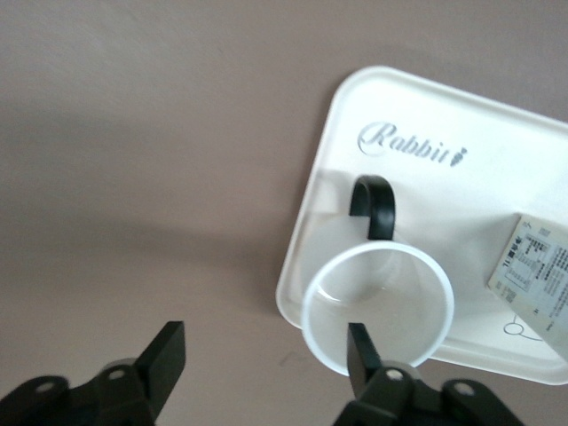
**Question:** I'm wondering how far the cup at (377, 305) is from the tray at (417, 160). Give it in inches. Number only.
**Answer:** 5

**Question:** The milk at (541, 279) vs the spot at (528, 368): is the first one farther from the camera? Answer yes or no.
**Answer:** No

**Question:** How far back from the lens is the cup at (377, 305)? Give it in inches. Number only.
**Answer:** 11

**Question:** The spot at (413, 142): more than 6 inches from the lens or not? Answer yes or no.
**Answer:** Yes

**Question:** The milk at (541, 279) and the spot at (158, 78): distance? Give it in inches. Number only.
**Answer:** 13

**Question:** depth check: the spot at (158, 78) vs the spot at (163, 316), which is farther
**Answer:** spot at (163, 316)

